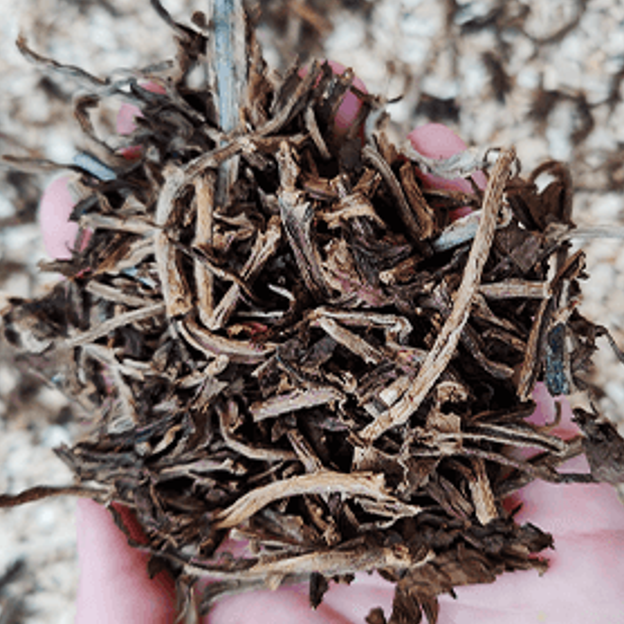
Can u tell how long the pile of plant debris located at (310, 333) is around 130 mm
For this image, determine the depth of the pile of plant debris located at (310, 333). around 226 mm
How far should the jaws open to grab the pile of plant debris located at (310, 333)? around 93 mm
